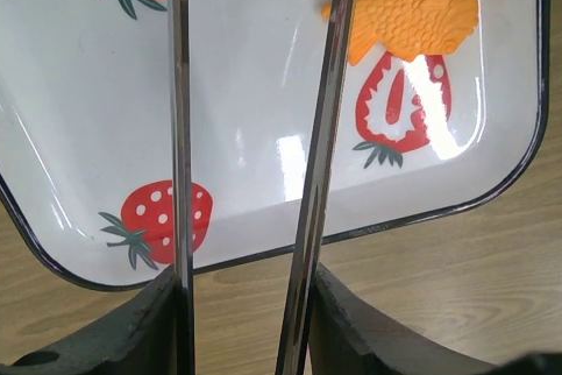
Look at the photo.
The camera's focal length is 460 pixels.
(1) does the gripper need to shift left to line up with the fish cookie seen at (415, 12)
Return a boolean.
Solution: false
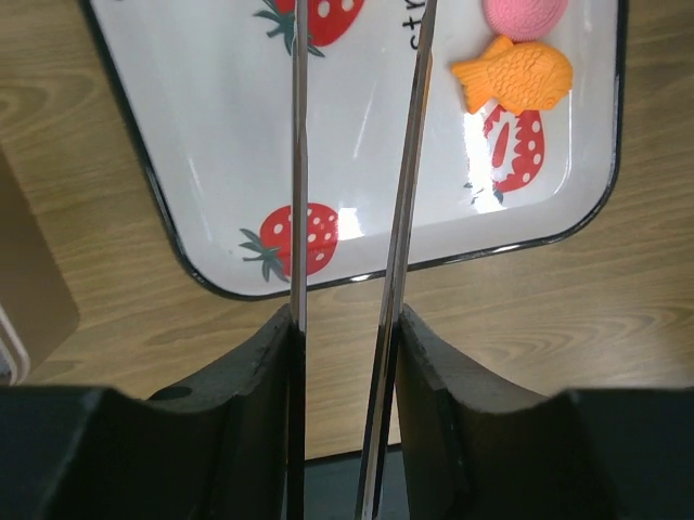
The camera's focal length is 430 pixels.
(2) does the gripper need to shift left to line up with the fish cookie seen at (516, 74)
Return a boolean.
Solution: false
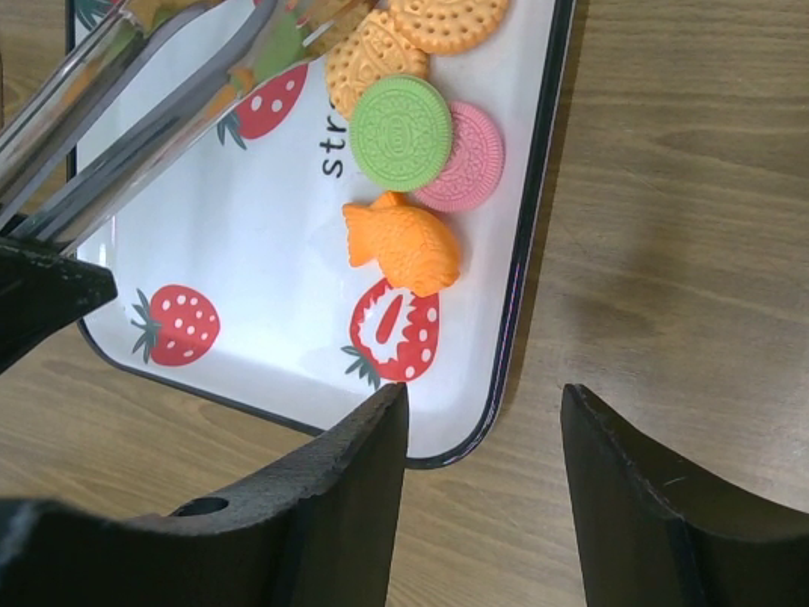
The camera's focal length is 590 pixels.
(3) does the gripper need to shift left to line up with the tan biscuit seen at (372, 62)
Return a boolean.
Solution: true
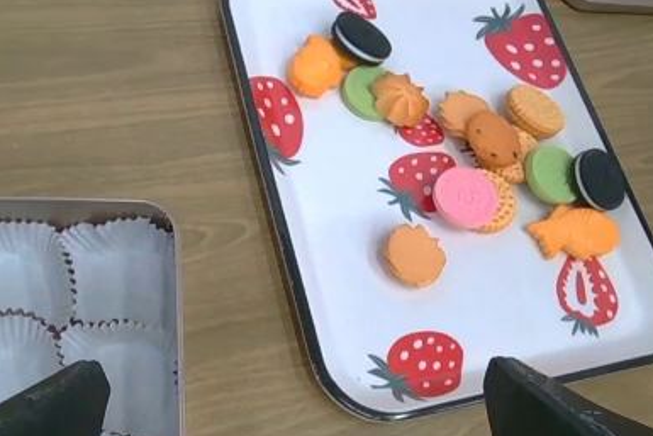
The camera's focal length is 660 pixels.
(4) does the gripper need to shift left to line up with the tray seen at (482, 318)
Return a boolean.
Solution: false
